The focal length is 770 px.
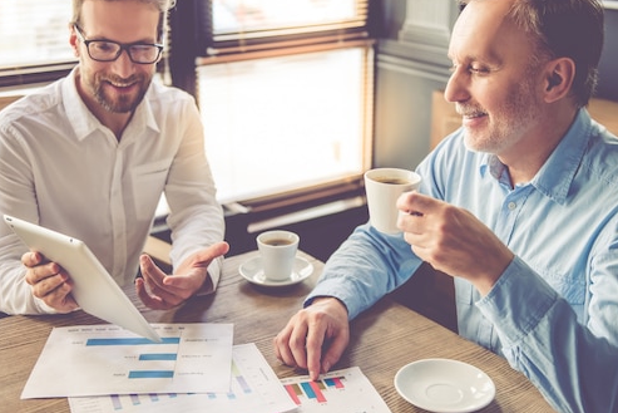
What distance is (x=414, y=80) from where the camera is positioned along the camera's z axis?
3144mm

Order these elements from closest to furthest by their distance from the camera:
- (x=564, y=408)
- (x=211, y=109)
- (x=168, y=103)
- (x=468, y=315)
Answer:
1. (x=564, y=408)
2. (x=468, y=315)
3. (x=168, y=103)
4. (x=211, y=109)

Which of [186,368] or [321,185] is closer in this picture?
[186,368]

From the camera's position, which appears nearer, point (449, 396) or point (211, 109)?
point (449, 396)

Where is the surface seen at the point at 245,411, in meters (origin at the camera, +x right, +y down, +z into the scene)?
(-0.10, 0.32, 1.21)

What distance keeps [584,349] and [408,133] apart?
2.14 meters

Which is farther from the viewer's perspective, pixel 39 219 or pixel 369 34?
pixel 369 34

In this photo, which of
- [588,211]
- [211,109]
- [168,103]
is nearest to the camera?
[588,211]

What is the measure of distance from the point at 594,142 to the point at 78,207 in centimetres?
125

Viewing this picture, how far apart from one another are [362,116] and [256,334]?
2.06m

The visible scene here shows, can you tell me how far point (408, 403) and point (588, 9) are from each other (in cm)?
82

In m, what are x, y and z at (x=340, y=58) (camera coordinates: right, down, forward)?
(0.13, -0.63, 3.25)

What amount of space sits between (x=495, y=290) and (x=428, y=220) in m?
0.15

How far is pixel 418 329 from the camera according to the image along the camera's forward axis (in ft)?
4.84

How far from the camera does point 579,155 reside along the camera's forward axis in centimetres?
146

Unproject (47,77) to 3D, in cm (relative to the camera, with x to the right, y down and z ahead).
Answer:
(-86, -43, 252)

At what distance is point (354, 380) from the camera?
1.30m

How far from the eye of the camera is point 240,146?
10.0ft

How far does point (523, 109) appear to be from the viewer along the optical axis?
147cm

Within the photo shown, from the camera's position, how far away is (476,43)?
1.47 m

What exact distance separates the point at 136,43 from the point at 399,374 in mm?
1062

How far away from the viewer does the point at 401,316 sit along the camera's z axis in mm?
1531

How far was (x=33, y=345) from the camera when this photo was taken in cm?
140
